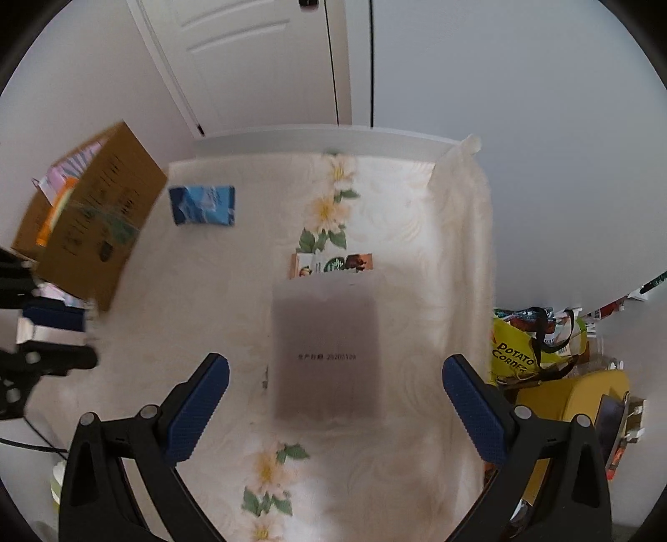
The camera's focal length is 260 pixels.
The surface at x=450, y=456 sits 0.112 metres from the camera.
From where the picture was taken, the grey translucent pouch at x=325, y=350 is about 0.126 metres away.
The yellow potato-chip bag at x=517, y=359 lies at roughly 0.587 metres from the camera.
